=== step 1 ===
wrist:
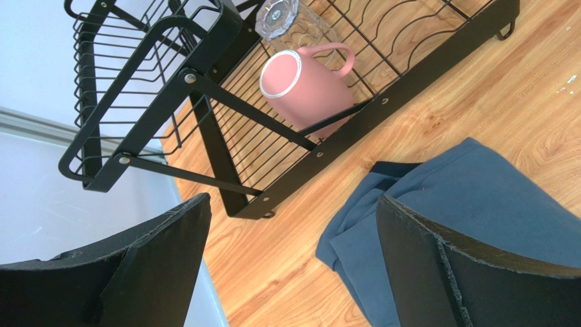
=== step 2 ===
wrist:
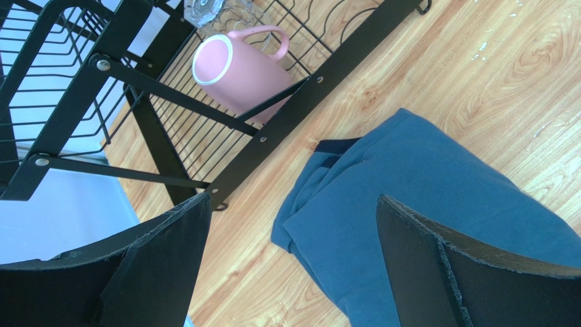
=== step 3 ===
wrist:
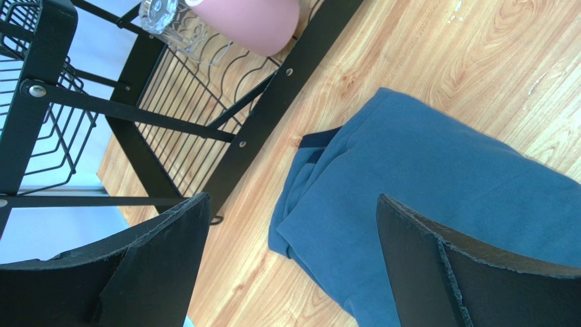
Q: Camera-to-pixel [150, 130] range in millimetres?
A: Around 508 millimetres.
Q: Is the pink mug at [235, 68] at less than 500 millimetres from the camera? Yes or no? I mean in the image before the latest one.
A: Yes.
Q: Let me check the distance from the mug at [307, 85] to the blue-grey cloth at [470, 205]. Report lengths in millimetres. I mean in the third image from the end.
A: Around 198 millimetres.
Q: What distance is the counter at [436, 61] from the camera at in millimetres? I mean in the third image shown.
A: Around 284 millimetres.
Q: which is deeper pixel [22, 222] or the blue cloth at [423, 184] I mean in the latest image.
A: Pixel [22, 222].
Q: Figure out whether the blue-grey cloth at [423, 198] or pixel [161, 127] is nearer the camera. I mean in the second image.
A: The blue-grey cloth at [423, 198].
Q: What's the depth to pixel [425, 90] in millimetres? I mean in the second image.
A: Around 325 millimetres.
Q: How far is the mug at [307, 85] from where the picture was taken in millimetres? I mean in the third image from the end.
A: Around 317 millimetres.
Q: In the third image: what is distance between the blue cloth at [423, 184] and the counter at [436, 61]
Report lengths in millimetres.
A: Around 126 millimetres.
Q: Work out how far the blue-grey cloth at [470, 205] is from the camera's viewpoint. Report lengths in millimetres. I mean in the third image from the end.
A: Around 268 millimetres.
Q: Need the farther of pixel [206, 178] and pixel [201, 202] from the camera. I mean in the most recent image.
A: Pixel [206, 178].
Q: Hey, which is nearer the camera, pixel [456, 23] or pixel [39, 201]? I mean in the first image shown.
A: Pixel [456, 23].
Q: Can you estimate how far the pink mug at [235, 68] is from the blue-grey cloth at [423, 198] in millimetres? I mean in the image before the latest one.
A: Around 227 millimetres.
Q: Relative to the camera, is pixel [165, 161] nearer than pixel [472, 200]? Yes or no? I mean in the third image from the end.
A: No.
